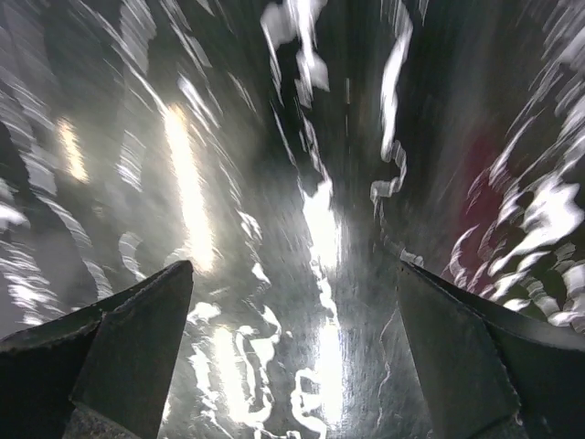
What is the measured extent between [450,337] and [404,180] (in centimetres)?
10.1

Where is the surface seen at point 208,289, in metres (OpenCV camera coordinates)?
(-0.053, 0.040, 0.219)

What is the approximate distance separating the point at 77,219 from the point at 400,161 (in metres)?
0.179

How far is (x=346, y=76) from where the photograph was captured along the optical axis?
0.161 meters

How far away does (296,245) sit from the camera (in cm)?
20.3

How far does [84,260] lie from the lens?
0.698ft

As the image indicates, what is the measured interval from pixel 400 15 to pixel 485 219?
0.367 feet

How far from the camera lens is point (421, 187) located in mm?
184

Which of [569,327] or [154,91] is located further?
[569,327]

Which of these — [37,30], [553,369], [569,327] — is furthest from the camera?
[569,327]

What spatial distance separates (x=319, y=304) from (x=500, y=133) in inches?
5.33

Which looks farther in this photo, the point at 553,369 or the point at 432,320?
the point at 432,320

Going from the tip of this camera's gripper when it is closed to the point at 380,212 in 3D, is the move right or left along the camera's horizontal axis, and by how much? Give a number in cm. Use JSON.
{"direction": "right", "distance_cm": 4.7}

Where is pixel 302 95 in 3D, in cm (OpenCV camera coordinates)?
(0.3, -5.9, 16.6)

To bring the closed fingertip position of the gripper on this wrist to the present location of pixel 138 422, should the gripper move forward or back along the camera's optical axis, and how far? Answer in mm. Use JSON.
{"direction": "back", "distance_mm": 49}

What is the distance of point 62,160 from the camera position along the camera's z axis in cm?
18.4

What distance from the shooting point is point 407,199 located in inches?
7.39

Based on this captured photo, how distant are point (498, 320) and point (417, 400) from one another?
0.683 feet

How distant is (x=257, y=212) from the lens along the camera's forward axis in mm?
194

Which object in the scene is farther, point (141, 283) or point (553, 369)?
point (141, 283)

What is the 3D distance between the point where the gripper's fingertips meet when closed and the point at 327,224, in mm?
54

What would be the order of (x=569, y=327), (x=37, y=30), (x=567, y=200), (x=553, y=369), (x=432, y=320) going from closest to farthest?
(x=553, y=369) → (x=432, y=320) → (x=37, y=30) → (x=567, y=200) → (x=569, y=327)

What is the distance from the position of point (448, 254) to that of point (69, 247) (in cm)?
22.0

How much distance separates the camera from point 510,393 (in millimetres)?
71

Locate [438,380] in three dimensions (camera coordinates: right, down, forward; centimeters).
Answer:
(4.3, 4.7, 10.7)

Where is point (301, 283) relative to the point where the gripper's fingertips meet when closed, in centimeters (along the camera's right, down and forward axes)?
(0.5, 1.6, 6.6)

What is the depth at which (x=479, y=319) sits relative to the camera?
0.086m
